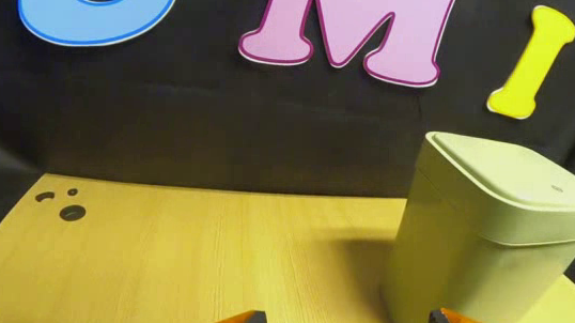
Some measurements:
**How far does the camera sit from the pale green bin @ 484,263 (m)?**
Somewhere near 0.290 m.

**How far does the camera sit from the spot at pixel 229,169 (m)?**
Somewhere near 0.656 m.

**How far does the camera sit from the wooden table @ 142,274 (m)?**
Somewhere near 0.461 m.

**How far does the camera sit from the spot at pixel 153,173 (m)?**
Somewhere near 0.648 m.

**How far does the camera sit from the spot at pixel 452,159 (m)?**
Somewhere near 0.346 m.

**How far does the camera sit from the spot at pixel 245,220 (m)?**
Somewhere near 0.633 m.

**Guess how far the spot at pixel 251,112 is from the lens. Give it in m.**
I'd estimate 0.590 m.

